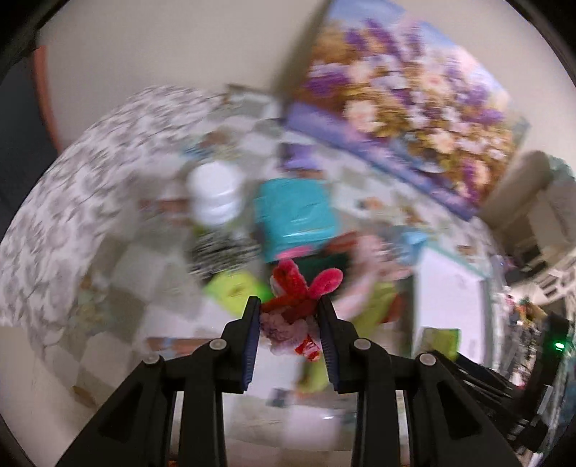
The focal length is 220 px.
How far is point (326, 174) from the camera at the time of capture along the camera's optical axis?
0.408 meters

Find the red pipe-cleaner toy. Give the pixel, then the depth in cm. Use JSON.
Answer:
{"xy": [299, 291], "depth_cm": 11.5}

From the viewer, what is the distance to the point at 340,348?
0.240 feet

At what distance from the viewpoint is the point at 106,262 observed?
0.220m

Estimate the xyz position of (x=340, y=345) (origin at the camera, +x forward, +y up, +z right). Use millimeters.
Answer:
(75, -42, 20)

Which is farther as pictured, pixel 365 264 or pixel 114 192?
pixel 114 192

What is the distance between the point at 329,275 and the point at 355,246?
0.449 ft

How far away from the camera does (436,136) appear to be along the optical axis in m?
0.392

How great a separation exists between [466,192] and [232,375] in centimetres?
65.6

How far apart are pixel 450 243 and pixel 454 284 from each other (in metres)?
0.108

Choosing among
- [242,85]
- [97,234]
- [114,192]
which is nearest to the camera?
[97,234]

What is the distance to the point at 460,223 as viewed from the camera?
47.8 centimetres

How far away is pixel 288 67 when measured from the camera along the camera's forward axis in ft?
1.416

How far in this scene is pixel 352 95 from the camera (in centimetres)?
38.7

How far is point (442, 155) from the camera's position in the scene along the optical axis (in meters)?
0.415

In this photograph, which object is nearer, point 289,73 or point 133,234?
point 133,234

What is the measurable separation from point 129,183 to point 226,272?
0.778 ft

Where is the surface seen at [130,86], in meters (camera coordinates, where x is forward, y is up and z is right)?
(0.466, 0.495, -0.513)
